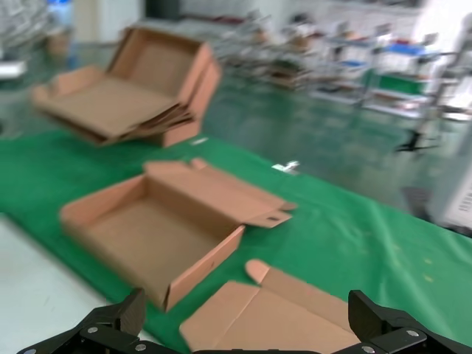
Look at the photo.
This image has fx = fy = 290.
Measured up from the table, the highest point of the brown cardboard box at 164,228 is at 5.4 cm.
